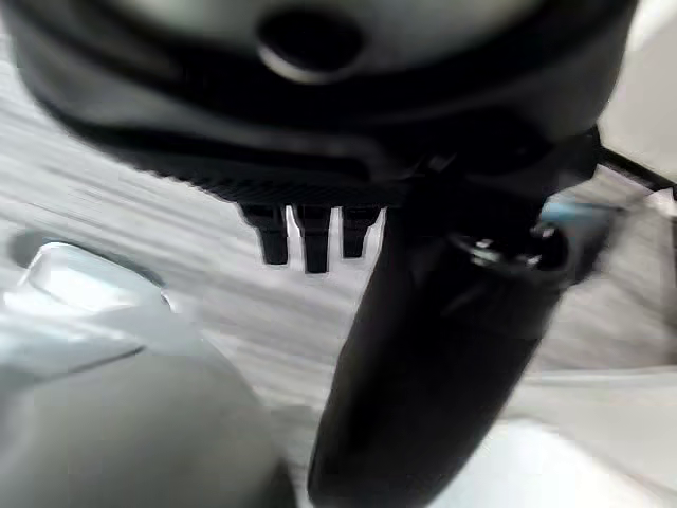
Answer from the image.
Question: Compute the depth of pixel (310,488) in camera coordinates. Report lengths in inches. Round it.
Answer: The range from the camera to pixel (310,488) is 4 in.

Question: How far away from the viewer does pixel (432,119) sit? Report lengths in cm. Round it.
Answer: The range from the camera to pixel (432,119) is 5 cm.

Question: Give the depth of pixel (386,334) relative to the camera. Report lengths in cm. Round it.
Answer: Pixel (386,334) is at a depth of 7 cm.

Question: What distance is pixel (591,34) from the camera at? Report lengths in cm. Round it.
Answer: The range from the camera to pixel (591,34) is 4 cm.

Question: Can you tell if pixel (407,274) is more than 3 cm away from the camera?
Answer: Yes

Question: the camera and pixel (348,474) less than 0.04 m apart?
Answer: No

